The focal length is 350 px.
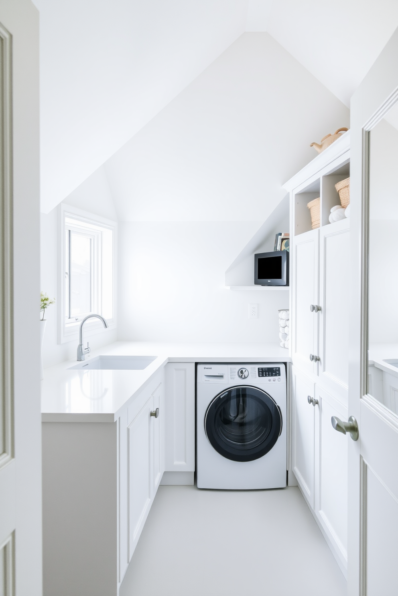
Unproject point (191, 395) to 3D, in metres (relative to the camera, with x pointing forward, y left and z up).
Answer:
(2.36, 0.05, -0.66)

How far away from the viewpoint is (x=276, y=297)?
3.02 m

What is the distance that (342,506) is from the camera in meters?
1.59

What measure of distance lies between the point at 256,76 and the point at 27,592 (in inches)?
99.6

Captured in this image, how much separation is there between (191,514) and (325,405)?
3.46 ft

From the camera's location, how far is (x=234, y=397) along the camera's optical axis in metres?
2.33

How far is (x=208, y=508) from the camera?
2.14m

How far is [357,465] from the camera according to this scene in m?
0.95

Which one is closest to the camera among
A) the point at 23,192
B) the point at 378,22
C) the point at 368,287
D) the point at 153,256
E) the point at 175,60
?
the point at 23,192

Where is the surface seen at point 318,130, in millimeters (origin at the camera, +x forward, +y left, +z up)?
(2393, -818, 1150)

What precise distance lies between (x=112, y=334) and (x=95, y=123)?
1.72m

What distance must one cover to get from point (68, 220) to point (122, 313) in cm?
100

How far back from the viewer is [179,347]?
2709mm

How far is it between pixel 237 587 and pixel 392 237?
1.67m

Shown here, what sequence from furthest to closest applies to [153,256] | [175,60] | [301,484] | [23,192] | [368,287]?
[153,256] → [301,484] → [175,60] → [368,287] → [23,192]

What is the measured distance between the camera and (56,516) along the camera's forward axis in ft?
4.45

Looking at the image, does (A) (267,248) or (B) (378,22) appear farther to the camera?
(A) (267,248)

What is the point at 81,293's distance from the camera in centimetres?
261

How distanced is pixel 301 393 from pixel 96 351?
147cm

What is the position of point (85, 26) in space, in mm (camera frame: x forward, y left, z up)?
(1173, 381, 913)

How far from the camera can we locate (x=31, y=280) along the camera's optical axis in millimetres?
687
